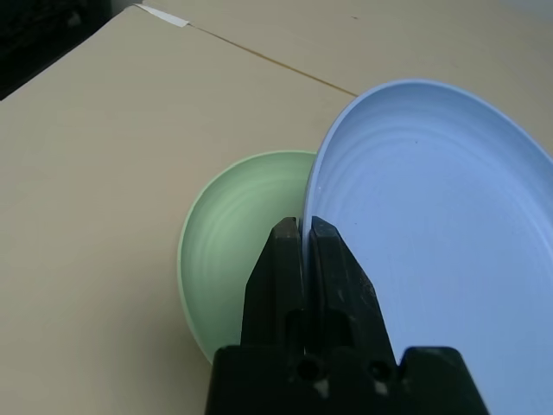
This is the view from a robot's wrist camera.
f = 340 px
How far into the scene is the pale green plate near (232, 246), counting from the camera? I'd estimate 9.2 in.
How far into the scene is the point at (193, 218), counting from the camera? I'd estimate 8.8 in.
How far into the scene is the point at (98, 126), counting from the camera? I'd estimate 10.7 in.
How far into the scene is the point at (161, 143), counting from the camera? I'd estimate 10.9 in.
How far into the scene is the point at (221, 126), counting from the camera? I'd estimate 12.1 in.
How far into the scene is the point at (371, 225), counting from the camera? I'd estimate 6.3 in.
